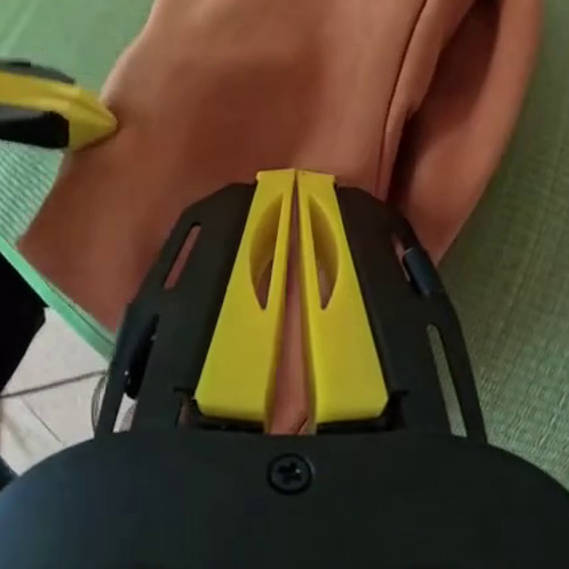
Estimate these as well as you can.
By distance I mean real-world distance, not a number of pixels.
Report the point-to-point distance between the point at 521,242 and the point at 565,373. 4 inches
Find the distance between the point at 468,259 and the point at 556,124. 5 inches
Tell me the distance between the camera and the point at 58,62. 14 inches
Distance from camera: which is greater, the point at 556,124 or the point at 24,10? the point at 24,10
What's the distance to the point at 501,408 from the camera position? 9 inches
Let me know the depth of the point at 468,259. 9 inches
